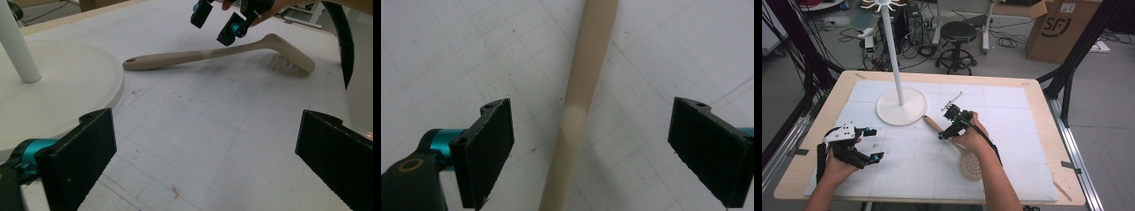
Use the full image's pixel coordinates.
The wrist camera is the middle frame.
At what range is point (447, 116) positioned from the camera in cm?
15.2

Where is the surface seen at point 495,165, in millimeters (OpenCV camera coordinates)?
(-27, 22, 78)

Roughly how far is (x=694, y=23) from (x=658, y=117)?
0.240 feet

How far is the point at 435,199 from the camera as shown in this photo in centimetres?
4.8

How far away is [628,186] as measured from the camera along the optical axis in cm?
13.2

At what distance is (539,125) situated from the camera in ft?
0.474

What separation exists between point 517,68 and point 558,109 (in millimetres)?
44

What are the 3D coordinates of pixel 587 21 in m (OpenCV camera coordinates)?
(0.014, -0.059, 0.146)

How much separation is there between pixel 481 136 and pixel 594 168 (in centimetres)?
8.6

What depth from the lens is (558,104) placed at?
0.146 meters

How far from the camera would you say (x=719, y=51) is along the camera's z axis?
0.142m

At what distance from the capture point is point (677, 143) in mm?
94

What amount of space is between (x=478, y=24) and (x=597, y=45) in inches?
3.75

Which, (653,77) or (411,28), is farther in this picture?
(411,28)

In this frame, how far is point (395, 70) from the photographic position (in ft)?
0.535

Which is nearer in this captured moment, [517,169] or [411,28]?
[517,169]

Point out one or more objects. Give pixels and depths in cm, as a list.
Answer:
- beige slotted spoon (582, 102): 14.1 cm
